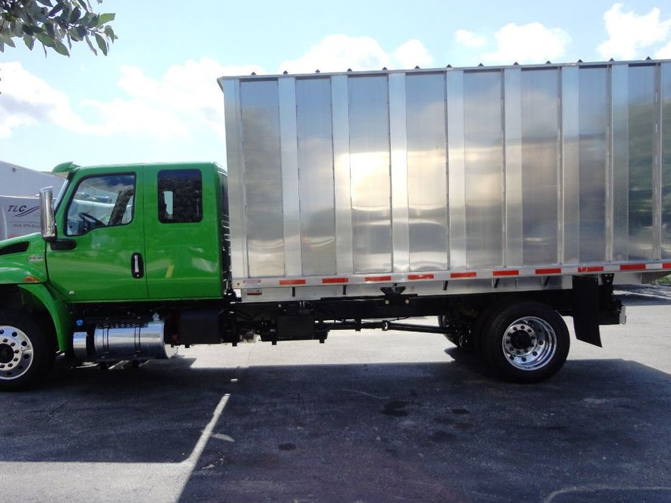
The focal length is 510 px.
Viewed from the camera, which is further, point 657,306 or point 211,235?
point 657,306

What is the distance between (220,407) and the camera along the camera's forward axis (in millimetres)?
5407

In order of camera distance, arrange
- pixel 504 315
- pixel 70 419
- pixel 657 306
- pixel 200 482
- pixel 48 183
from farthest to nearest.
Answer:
pixel 48 183, pixel 657 306, pixel 504 315, pixel 70 419, pixel 200 482

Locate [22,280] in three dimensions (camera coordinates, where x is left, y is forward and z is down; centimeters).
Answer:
(358, 576, 33)

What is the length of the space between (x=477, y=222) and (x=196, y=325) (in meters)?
3.42

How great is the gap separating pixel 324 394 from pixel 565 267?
3101mm

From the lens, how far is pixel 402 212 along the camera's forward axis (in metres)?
5.74

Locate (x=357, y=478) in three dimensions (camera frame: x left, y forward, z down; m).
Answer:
(-0.17, 3.81, 1.69)

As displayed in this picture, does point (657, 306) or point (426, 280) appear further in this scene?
point (657, 306)

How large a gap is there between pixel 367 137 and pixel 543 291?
2847 mm

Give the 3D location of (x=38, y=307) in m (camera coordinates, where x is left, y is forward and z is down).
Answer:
(3.58, 6.06, 0.68)

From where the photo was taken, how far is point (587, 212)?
19.5 ft

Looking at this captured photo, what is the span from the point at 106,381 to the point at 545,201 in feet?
18.9

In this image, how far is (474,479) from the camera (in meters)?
3.79

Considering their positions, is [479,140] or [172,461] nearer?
[172,461]

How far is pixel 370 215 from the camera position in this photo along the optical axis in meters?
5.72

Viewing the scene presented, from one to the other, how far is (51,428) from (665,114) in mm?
7270

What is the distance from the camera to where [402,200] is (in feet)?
18.8

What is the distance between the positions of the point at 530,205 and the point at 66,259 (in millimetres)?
5355

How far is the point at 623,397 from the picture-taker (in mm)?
5668

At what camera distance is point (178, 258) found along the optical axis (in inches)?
229

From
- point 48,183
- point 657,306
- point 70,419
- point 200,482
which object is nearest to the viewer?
point 200,482

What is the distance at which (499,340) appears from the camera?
6.02m
